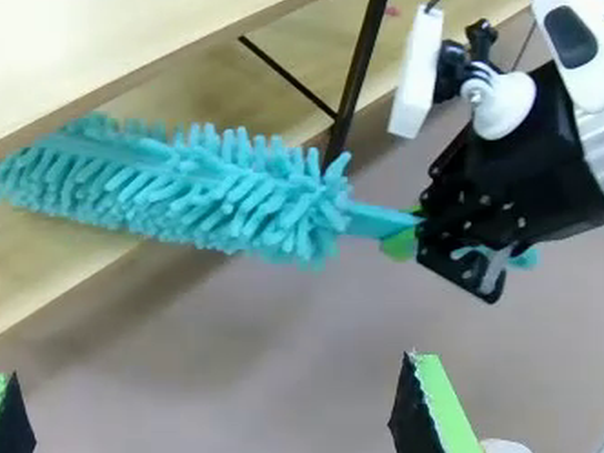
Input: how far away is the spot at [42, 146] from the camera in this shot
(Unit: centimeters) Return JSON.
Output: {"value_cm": 43.0}
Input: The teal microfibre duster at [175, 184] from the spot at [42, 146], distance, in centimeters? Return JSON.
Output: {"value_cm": 10.2}
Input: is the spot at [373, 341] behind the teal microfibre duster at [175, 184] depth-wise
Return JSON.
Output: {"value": true}
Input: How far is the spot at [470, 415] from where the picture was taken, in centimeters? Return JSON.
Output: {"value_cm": 63.3}
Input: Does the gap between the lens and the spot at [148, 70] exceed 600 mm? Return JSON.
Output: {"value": false}
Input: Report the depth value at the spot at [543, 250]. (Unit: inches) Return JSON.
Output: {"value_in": 30.1}
